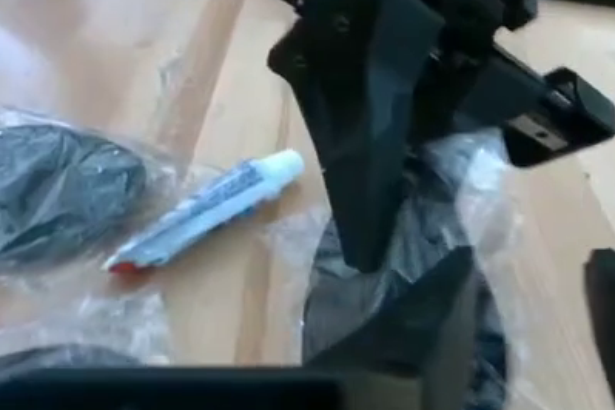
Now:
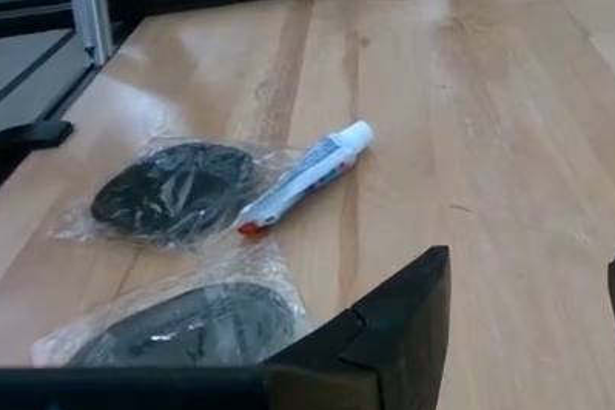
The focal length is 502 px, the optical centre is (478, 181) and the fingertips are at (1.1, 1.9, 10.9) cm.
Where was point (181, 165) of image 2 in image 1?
[42, 158]
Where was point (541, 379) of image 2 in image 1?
out of view
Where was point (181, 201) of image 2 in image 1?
[32, 211]
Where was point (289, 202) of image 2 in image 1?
[186, 243]
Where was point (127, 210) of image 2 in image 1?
out of view
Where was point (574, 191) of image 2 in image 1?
[516, 279]
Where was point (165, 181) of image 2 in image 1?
[14, 176]
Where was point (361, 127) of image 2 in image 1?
[291, 157]
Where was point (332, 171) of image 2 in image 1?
[247, 209]
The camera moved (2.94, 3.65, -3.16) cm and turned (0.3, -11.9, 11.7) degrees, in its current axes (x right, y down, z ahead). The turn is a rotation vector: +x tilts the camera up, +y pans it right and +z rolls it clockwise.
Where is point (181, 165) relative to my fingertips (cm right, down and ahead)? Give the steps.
Match in image 1: (42, 158)
Lens distortion: small
Without the rotation = (42, 158) rotated by (-0.3, 11.9, -11.7) degrees = (202, 231)
Parallax in y = 231 - 165 = 66 px
Pixels from centre = 231 - 181 = 50 px
Depth = (focal length · move down - pixels from centre · move ahead) / parallax = (502 · 3.65 - 50 · (-3.16)) / 66 = (1832.3 - (-158)) / 66 = 1990.3 / 66 = 30.2 cm
Right of the camera ≈ -18.1 cm
Down from the camera ≈ -1.0 cm
From the fingertips = (right, down, depth) - fingertips = (-18.1, -1.0, 30.2) - (1.1, 1.9, 10.9) = (-19.2, -2.9, 19.3) cm
Between the fingers? no
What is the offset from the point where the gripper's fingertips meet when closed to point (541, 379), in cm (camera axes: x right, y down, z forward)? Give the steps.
Match in image 1: out of view, so can't triangulate
Depth ≈ 19.3 cm
Right of the camera = (x - centre x) · depth / focal length = (541 - 478) · 19.3 / 502 = 2.4 cm
Down from the camera = (y - centre y) · depth / focal length = (379 - 181) · 19.3 / 502 = 7.6 cm
From the fingertips = (right, down, depth) - fingertips = (2.4, 7.6, 19.3) - (1.1, 1.9, 10.9) = (1.3, 5.7, 8.4) cm
Between the fingers? no
